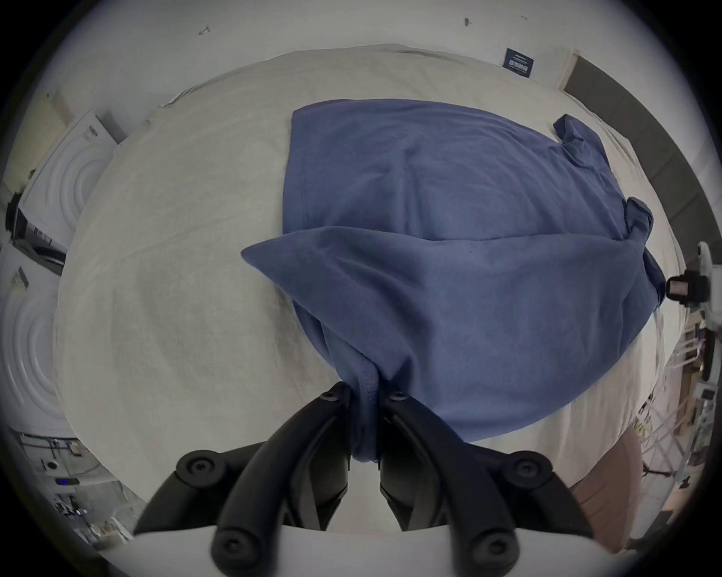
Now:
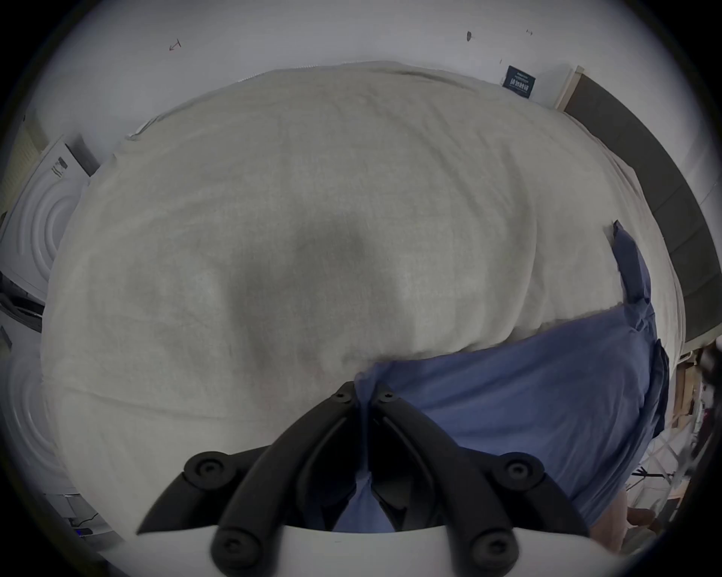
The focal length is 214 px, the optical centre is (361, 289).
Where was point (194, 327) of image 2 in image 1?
[242, 170]
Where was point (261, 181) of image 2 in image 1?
[295, 106]
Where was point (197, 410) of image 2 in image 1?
[229, 215]
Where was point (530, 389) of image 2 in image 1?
[489, 210]
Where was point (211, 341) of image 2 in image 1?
[254, 174]
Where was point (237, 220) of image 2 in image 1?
[279, 123]
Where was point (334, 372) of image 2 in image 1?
[335, 176]
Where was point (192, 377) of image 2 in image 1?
[232, 196]
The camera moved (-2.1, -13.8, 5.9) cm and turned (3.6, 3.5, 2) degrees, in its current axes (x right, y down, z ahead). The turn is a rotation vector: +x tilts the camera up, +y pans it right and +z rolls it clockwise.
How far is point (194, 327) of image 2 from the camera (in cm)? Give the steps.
In image 1: (242, 170)
Lens distortion: too large to triangulate
Estimated depth ~ 12.3 cm
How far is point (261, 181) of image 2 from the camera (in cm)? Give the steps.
In image 1: (295, 106)
Lens distortion: too large to triangulate
Estimated depth ~ 17.0 cm
